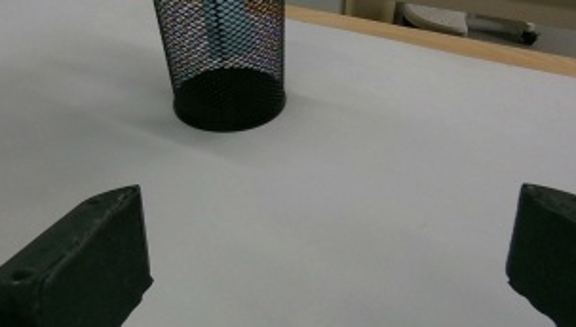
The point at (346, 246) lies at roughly 8 inches from the camera.
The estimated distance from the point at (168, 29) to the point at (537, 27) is 85 inches.
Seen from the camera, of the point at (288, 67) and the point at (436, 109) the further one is the point at (288, 67).
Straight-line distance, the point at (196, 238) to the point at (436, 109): 8 inches.
